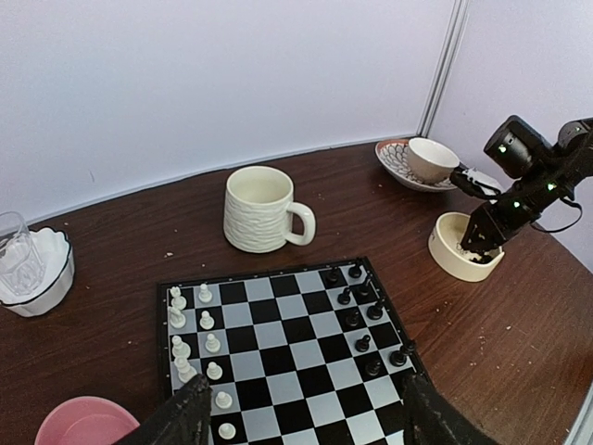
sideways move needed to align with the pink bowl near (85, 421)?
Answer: Left 22.0 cm.
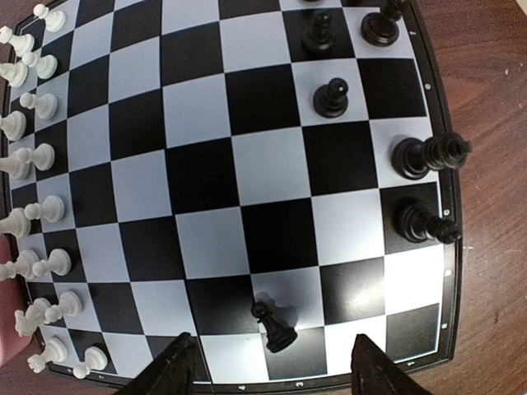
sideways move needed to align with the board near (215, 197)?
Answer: Left 2.7 cm.
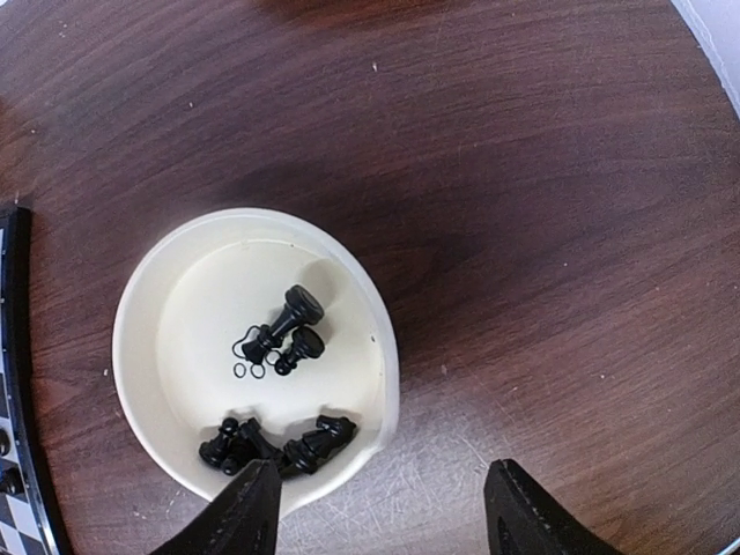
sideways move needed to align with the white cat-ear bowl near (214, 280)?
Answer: Left 7.8 cm.
